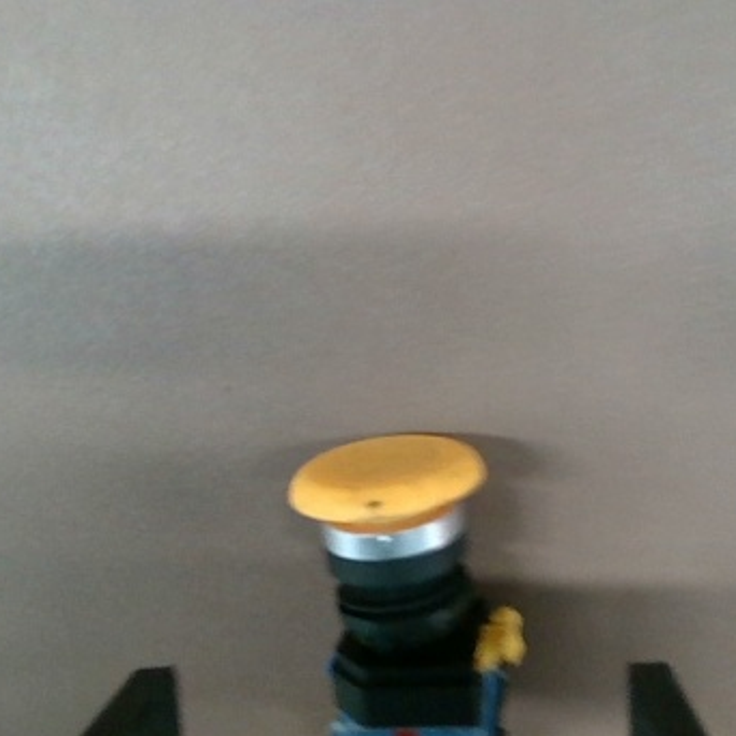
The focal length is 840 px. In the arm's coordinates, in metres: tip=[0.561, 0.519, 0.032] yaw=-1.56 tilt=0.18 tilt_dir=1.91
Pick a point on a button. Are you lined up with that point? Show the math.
Button: at (390, 638)
Where the gripper would land: (406, 676)
Offset right in the image ~ -0.003 m
Offset up in the image ~ 0.007 m
Image right, in the arm's axes = (cos(yaw), sin(yaw)) = (cos(-1.56), sin(-1.56)) = (0.011, -1.000)
Image up, in the arm's axes = (-sin(yaw), cos(yaw)) = (1.000, 0.011)
Move = offset right * image right + offset up * image up = -0.003 * (0.011, -1.000) + 0.007 * (1.000, 0.011) = (0.007, 0.003) m
Goal = tip + move = (0.561, 0.519) + (0.007, 0.003) = (0.568, 0.522) m
Distance to move = sqrt(0.007**2 + 0.003**2) = 0.008 m
Lined up (within 0.02 m)? 0.008 < 0.02, so yes
